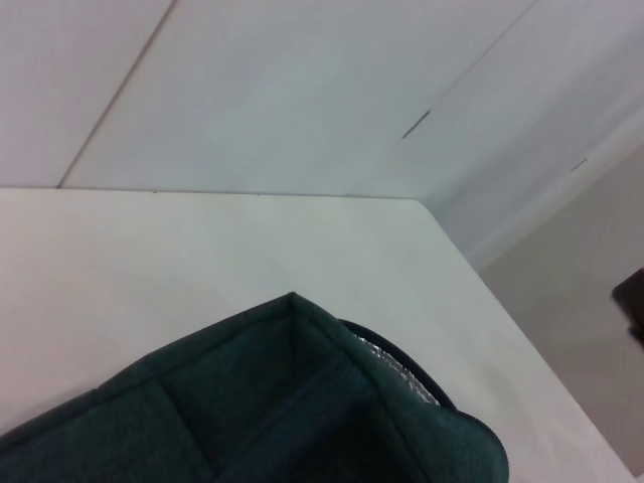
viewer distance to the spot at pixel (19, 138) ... 14.9 inches
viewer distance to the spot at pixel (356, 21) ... 18.0 inches
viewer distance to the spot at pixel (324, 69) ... 19.1 inches
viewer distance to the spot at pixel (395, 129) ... 25.4 inches
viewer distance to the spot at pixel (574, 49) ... 28.1 inches
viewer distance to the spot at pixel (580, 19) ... 25.7 inches
